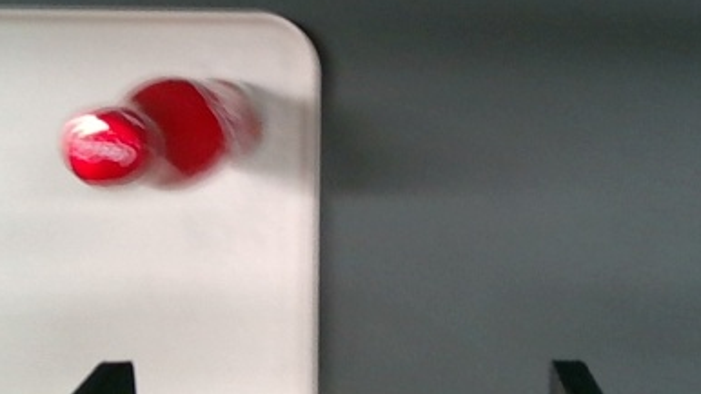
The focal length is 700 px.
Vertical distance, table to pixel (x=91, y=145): 163 millimetres
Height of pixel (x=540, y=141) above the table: 0 millimetres
